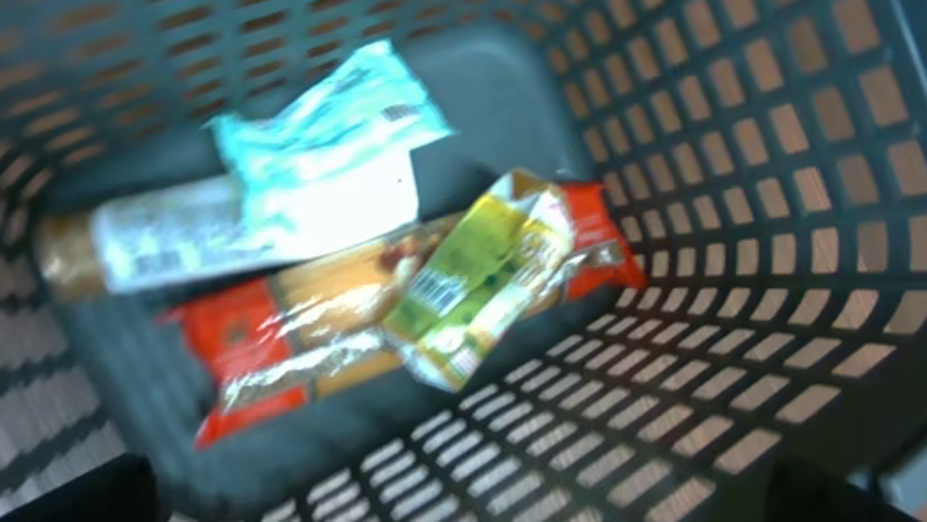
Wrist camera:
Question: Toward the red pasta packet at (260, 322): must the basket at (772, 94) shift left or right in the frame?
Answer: Left

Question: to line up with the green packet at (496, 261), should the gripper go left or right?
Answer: Right

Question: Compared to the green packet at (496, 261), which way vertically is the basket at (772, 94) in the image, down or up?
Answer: Up

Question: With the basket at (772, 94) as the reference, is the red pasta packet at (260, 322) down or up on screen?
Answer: Down

